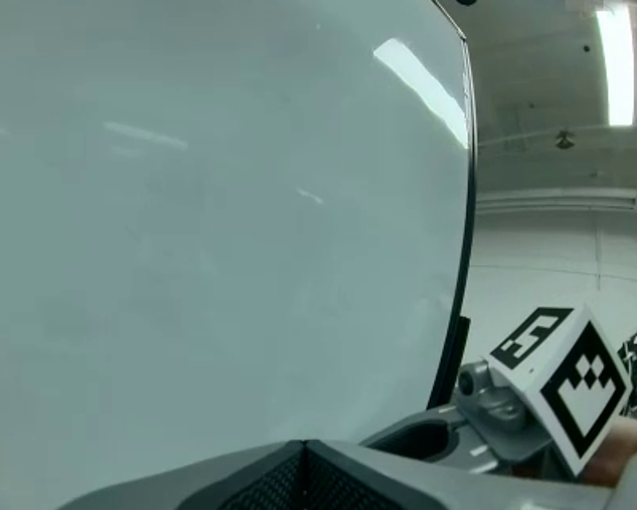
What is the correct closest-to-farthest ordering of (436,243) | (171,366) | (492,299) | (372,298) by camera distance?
1. (171,366)
2. (372,298)
3. (436,243)
4. (492,299)

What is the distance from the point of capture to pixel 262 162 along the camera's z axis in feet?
0.469

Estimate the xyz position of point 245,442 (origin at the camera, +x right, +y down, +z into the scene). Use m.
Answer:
(-0.045, 0.116, 0.116)

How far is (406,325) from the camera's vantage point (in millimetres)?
216

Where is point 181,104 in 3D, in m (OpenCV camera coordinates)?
(-0.071, -0.085, 0.115)

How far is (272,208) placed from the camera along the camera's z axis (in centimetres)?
14.5

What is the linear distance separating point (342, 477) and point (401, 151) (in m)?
0.247

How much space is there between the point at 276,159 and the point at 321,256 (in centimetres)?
6.9

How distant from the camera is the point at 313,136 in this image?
0.550ft

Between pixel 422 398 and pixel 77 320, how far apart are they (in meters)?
0.307

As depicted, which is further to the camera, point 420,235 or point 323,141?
point 420,235

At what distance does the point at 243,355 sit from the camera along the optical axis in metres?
0.124

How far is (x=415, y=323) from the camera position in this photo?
0.735ft

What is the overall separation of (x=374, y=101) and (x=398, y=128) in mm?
34

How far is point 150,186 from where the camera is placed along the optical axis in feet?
0.340

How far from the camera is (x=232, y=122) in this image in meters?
0.133

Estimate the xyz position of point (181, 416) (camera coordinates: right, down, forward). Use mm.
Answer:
(-74, 84, 97)

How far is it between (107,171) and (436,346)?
31.1 cm

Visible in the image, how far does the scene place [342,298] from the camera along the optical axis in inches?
6.84

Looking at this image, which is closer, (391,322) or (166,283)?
(166,283)

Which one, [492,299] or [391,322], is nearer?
[391,322]

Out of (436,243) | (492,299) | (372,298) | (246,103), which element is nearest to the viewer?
(246,103)

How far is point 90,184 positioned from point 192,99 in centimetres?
7.1
